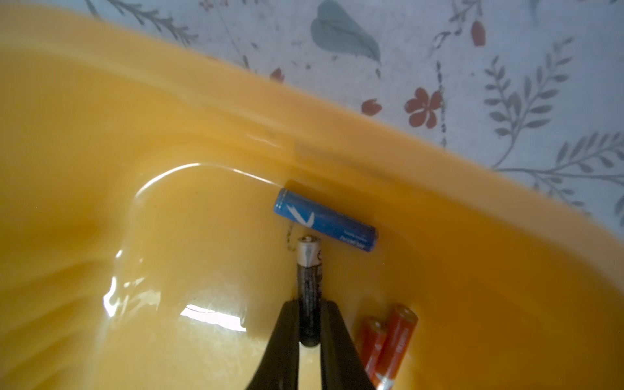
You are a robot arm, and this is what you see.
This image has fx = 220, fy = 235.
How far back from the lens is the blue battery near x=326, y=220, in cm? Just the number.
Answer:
8.7
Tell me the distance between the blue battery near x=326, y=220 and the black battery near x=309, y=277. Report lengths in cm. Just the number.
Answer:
2.2
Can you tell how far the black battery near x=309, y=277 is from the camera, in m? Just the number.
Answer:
0.087
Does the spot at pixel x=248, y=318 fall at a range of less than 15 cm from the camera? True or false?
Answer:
true
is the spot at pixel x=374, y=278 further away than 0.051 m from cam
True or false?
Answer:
true
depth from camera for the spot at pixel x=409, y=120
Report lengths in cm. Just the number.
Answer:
9.7
